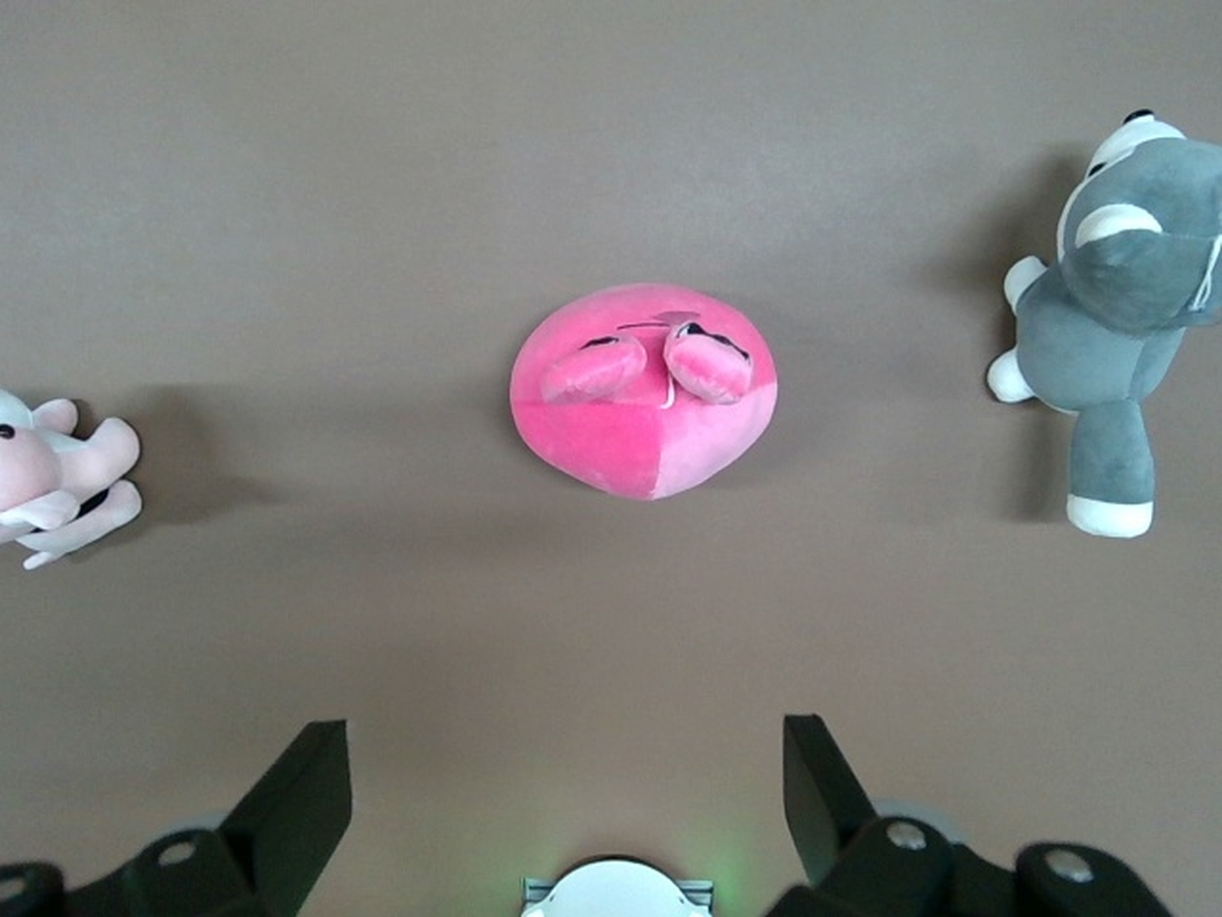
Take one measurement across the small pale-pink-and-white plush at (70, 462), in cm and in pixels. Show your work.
Actual size ≈ 12.4 cm
Opposite edges: (70, 402), (70, 551)
Size in the image = 551 - 402 = 149 px
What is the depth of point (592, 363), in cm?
40.2
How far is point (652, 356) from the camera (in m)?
0.439
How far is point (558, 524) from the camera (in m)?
0.630
